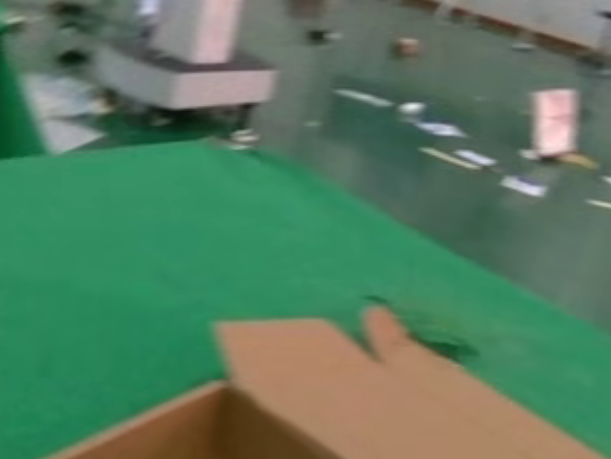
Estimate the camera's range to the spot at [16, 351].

It's about 0.473 metres away.

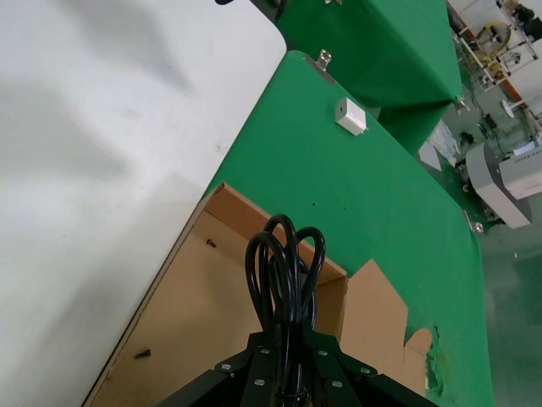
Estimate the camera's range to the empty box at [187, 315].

It's about 0.296 metres away.

